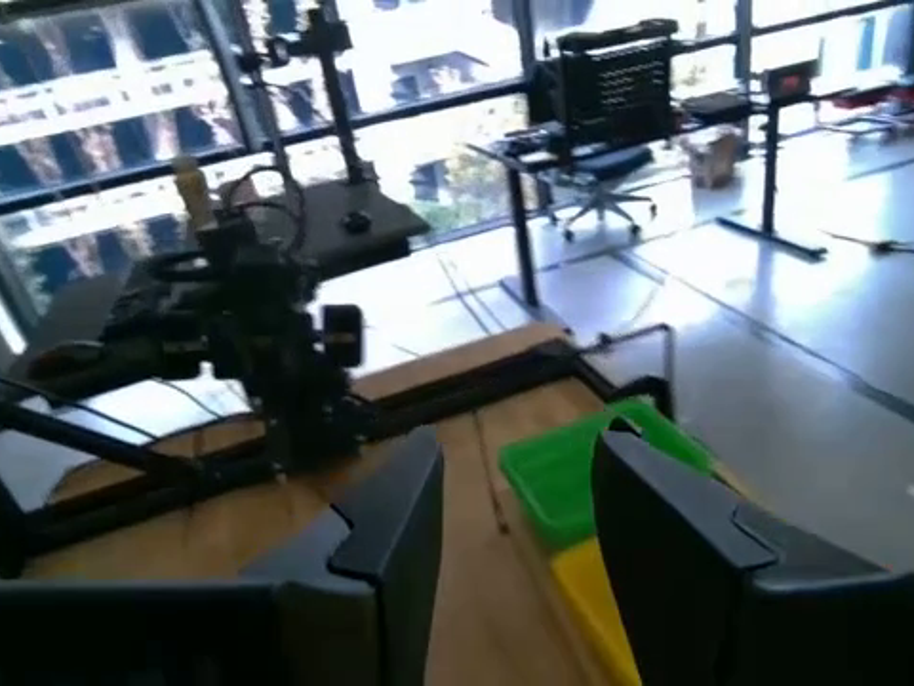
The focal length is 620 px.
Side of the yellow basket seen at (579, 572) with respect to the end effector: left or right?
Right.
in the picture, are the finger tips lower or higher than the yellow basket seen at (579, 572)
Higher.
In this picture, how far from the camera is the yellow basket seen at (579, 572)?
44.4 centimeters.
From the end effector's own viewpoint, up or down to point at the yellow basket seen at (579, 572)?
Down.
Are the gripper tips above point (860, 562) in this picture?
Yes.
